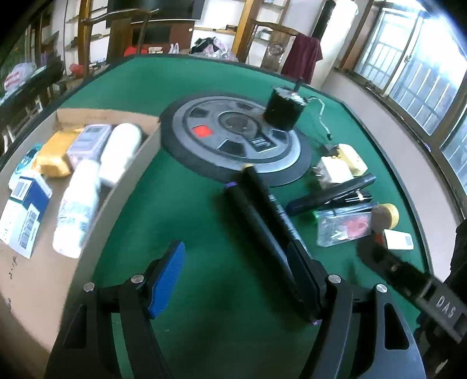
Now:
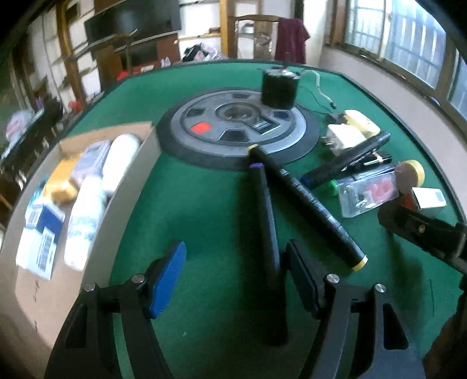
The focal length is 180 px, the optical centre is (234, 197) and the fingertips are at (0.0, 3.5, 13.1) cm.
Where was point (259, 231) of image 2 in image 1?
[244, 245]
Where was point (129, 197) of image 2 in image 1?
[125, 191]
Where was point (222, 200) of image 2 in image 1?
[213, 210]
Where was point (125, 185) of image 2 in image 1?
[125, 179]
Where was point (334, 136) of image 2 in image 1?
[324, 169]
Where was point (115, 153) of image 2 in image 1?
[115, 140]
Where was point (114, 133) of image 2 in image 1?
[117, 117]
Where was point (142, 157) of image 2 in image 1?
[145, 152]
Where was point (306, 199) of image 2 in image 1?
[286, 227]
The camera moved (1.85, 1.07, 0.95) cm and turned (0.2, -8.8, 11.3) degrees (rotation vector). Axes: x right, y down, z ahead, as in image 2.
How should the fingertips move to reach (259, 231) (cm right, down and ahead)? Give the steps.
In image 1: (244, 245)
Lens distortion: small
Corrected for the turn = (244, 245) rotated by (-0.2, 8.8, -11.3) degrees = (282, 241)
Parallax in x = 282 − 259 = 23 px
Pixels from centre = 282 − 234 = 48 px
Depth = (focal length × move right − pixels from centre × move ahead) / parallax = (180 × 1.85 − 48 × 0.95) / 23 = (333 − 45.6) / 23 = 287.4 / 23 = 12.5 cm
Right of the camera = (x − centre x) × depth / focal length = (259 − 234) × 12.5 / 180 = 1.7 cm
Down from the camera = (y − centre y) × depth / focal length = (231 − 197) × 12.5 / 180 = 2.4 cm
Offset = (right, down, depth) − fingertips = (1.7, 2.4, 12.5) − (0.0, 3.5, 13.1) = (1.7, -1.1, -0.6) cm
Would closing now pinch that exact spot? maybe
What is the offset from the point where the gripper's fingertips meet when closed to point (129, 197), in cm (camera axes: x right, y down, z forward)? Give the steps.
In image 1: (125, 191)
Lens distortion: large, but it has little effect on this depth
Corrected for the turn = (125, 191) rotated by (-0.2, 8.8, -11.3) degrees = (161, 209)
Parallax in x = 161 − 129 = 32 px
Pixels from centre = 161 − 234 = -73 px
Depth = (focal length × move right − pixels from centre × move ahead) / parallax = (180 × 1.85 − (-73) × 0.95) / 32 = (333 − (-69.35)) / 32 = 402.35 / 32 = 12.6 cm
Right of the camera ≈ -8.4 cm
Down from the camera ≈ 0.0 cm
Offset = (right, down, depth) − fingertips = (-8.4, 0.0, 12.6) − (0.0, 3.5, 13.1) = (-8.4, -3.5, -0.5) cm
Would closing now pinch that exact spot? no
